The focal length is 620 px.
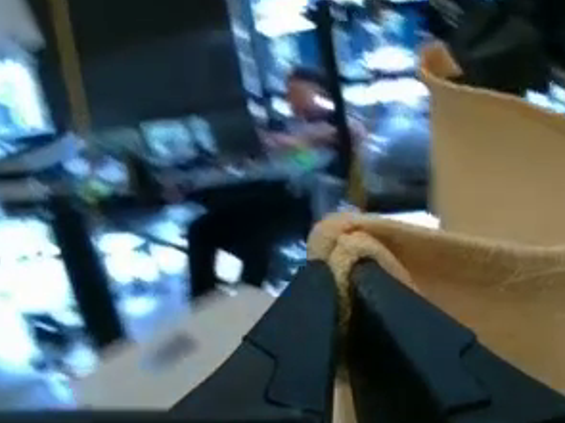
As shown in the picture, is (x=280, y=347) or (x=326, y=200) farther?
(x=326, y=200)

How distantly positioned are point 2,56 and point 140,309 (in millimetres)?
1833

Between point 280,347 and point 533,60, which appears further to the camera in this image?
point 533,60

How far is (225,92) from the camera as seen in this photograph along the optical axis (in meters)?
3.356

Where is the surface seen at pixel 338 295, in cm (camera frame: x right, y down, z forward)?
(0.8, 1.2, 9.2)

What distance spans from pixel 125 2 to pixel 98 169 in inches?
41.22

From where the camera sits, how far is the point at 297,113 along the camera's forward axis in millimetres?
3074

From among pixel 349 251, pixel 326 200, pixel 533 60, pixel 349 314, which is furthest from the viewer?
pixel 326 200

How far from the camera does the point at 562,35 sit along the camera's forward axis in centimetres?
40.9

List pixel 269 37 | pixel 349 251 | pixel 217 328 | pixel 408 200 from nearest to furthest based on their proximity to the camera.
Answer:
pixel 349 251 < pixel 217 328 < pixel 408 200 < pixel 269 37

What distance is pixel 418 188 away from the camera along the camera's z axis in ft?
4.192

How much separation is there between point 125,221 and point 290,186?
0.810 m

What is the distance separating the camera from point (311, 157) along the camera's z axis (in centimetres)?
244.1

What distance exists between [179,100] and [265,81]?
49.4cm

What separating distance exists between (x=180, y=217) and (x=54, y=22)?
1680 millimetres

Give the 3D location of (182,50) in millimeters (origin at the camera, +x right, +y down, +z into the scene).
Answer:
(-543, -878, 3350)

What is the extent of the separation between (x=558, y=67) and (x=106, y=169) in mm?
2659

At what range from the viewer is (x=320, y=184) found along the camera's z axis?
229.1 centimetres

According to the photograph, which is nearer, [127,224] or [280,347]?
[280,347]

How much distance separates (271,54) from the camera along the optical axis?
328.9 centimetres

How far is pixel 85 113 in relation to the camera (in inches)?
140.64

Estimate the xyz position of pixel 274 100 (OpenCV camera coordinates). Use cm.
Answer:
(-4.1, -59.5, 330.0)

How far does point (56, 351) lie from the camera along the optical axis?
9.963 ft
